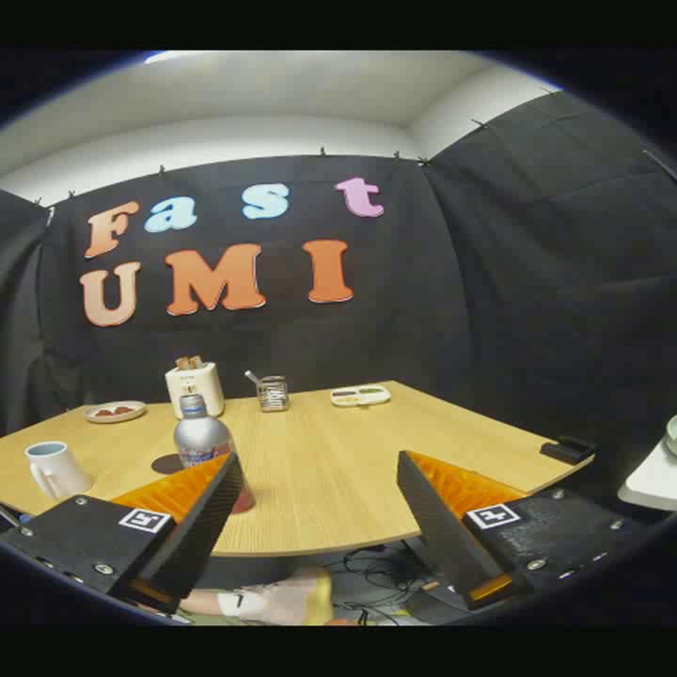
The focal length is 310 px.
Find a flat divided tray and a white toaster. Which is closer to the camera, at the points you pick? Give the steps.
Flat divided tray: at (360, 396), depth: about 79.7 cm
White toaster: at (195, 385), depth: about 72.1 cm
Compare the depths: 72.1 < 79.7
Closer: white toaster
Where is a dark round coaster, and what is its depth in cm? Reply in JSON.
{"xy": [165, 464], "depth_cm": 47.1}
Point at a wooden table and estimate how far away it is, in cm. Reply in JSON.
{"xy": [338, 470], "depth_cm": 43.1}
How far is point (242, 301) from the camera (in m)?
1.006
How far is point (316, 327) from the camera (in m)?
1.039
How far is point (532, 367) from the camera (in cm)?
83.0
